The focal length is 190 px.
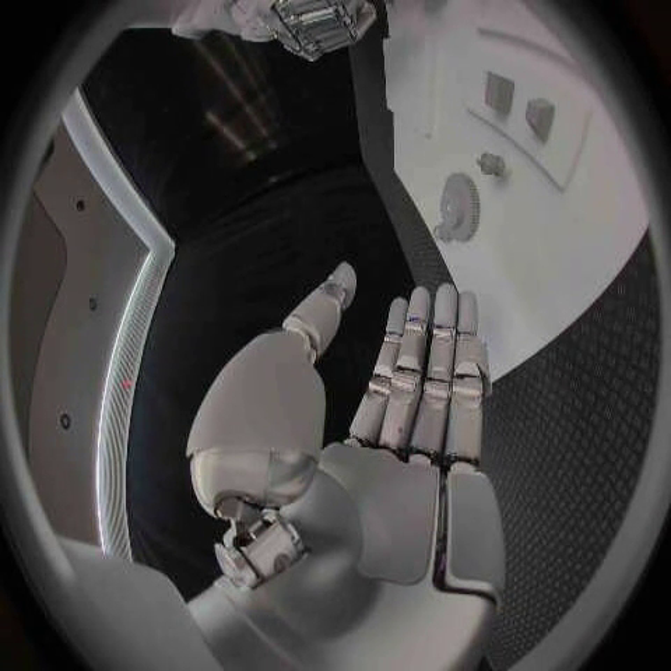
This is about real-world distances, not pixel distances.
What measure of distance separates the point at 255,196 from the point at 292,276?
36.53 inches

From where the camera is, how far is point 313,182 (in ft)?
4.331

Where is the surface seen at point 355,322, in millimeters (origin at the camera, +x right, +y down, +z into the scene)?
(76, -52, 852)

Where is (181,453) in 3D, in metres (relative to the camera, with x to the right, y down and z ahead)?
(-0.795, 0.472, 0.708)

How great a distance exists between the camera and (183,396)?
2.795ft

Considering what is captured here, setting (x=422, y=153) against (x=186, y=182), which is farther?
(x=186, y=182)

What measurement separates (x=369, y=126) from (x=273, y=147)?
1.076 metres

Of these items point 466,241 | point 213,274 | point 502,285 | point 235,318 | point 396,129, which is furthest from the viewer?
point 213,274

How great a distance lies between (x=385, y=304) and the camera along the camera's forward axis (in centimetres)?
84.5

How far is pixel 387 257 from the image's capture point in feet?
3.093

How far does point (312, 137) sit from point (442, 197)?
1.422m

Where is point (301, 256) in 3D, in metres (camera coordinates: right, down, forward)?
(-0.210, -0.363, 1.039)

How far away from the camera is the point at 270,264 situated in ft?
3.482

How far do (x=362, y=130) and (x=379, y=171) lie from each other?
200 millimetres

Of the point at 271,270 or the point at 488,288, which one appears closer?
the point at 488,288

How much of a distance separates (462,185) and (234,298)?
1.146 m

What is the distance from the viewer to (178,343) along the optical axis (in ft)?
3.280

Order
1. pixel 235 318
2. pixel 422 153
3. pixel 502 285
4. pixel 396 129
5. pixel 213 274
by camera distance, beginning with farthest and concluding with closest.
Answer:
pixel 213 274, pixel 235 318, pixel 396 129, pixel 422 153, pixel 502 285

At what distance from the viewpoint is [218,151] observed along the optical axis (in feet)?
3.342

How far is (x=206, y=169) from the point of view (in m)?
1.091

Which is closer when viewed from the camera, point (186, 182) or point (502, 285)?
point (502, 285)

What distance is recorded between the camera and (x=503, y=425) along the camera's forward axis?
0.157 meters

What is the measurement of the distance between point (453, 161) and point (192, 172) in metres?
1.834
